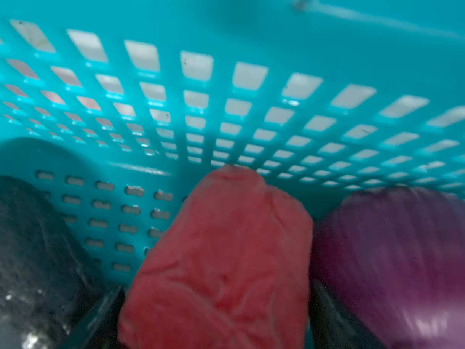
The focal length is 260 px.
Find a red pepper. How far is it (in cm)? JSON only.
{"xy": [222, 228], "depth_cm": 8.4}
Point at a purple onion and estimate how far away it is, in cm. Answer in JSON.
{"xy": [427, 268], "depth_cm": 7.7}
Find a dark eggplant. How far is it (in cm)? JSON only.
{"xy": [8, 259], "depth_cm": 9.2}
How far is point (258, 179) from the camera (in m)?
0.09
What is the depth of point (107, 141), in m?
0.11
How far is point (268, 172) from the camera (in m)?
0.12
